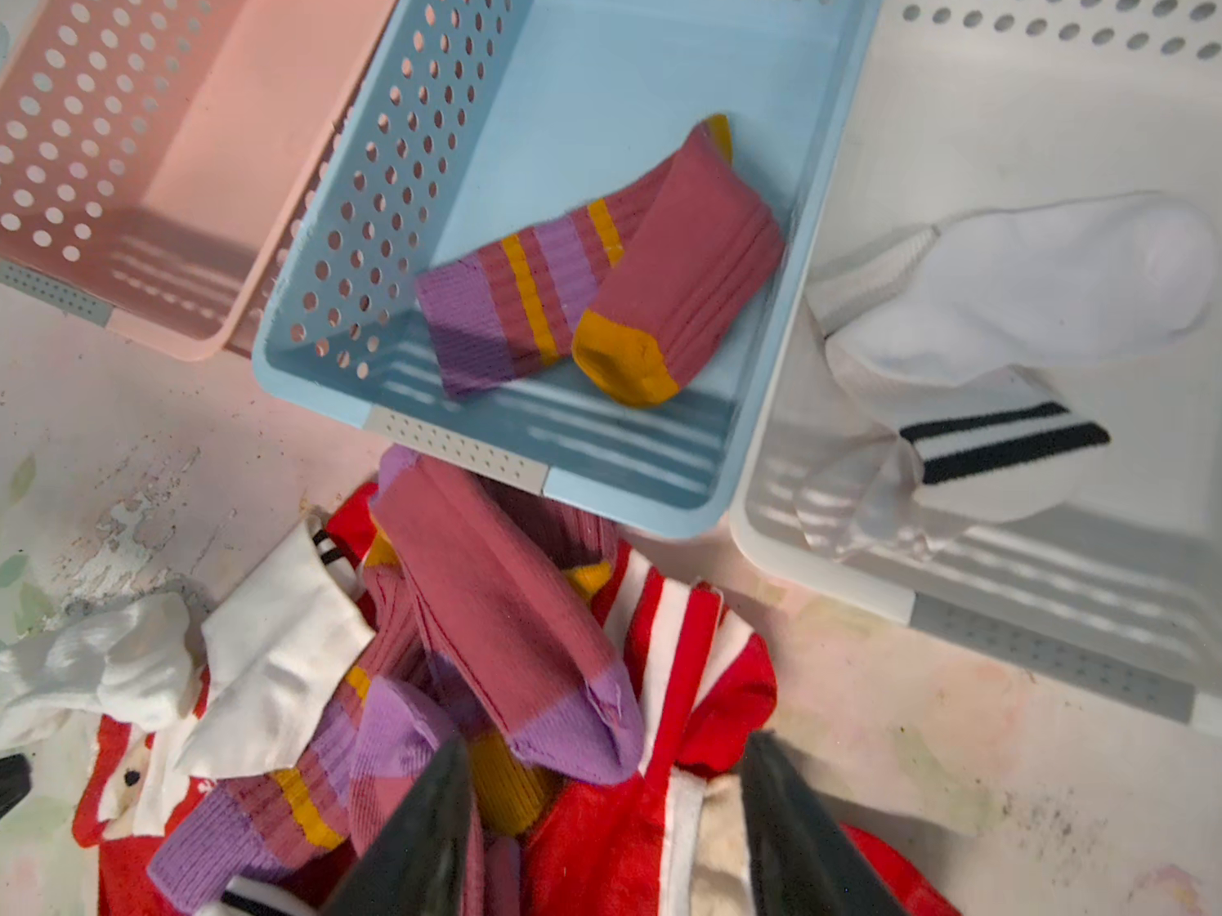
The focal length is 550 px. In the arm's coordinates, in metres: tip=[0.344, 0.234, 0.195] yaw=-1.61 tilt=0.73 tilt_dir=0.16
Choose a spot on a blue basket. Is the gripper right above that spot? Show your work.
Blue basket: at (560, 49)
Going straight down, the gripper lands at: (652, 658)
Error right in the image ≈ -0.052 m
Error up in the image ≈ 0.331 m
Image right, in the arm's axes = (cos(yaw), sin(yaw)) = (cos(-1.61), sin(-1.61)) = (-0.039, -0.999)
Image up, in the arm's axes = (-sin(yaw), cos(yaw)) = (0.999, -0.039)
Move = error right * image right + error up * image up = -0.052 * (-0.039, -0.999) + 0.331 * (0.999, -0.039) = (0.333, 0.039) m
Target = tip + move = (0.344, 0.234) + (0.333, 0.039) = (0.677, 0.273) m
Distance to move = sqrt(0.333^2 + 0.039^2) = 0.335 m
Lined up (within 0.02 m)? 0.335 >= 0.02, so no
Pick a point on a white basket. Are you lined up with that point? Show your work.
White basket: at (1055, 80)
Going straight down, the gripper lands at: (652, 658)
Error right in the image ≈ 0.215 m
Error up in the image ≈ 0.272 m
Image right, in the arm's axes = (cos(yaw), sin(yaw)) = (cos(-1.61), sin(-1.61)) = (-0.039, -0.999)
Image up, in the arm's axes = (-sin(yaw), cos(yaw)) = (0.999, -0.039)
Move = error right * image right + error up * image up = 0.215 * (-0.039, -0.999) + 0.272 * (0.999, -0.039) = (0.263, -0.225) m
Target = tip + move = (0.344, 0.234) + (0.263, -0.225) = (0.607, 0.009) m
Distance to move = sqrt(0.263^2 + (-0.225)^2) = 0.346 m
Lined up (within 0.02 m)? 0.346 >= 0.02, so no
